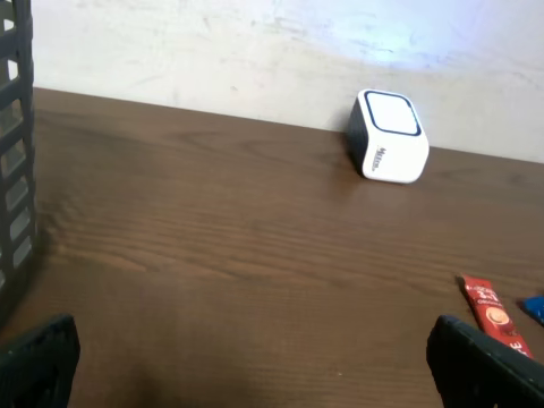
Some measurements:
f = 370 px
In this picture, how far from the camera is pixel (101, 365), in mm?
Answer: Roughly 229 mm.
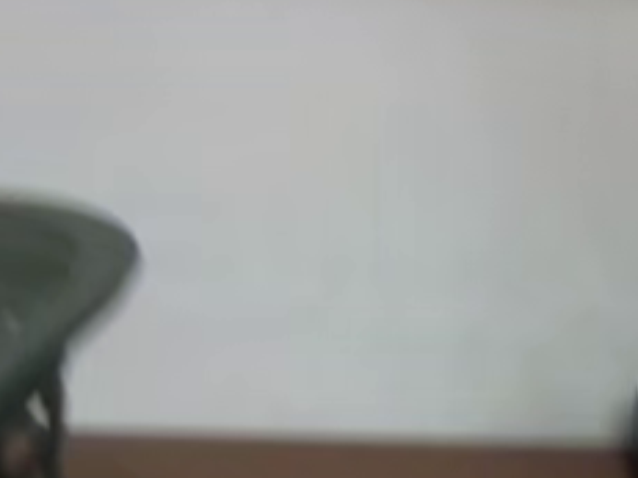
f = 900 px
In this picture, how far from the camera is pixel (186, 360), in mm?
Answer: Roughly 711 mm.
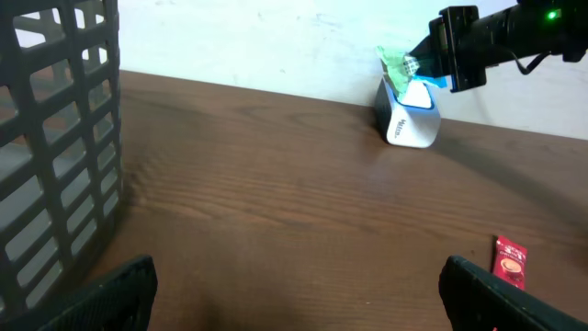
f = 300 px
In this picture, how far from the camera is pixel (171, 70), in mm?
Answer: Roughly 566 mm.
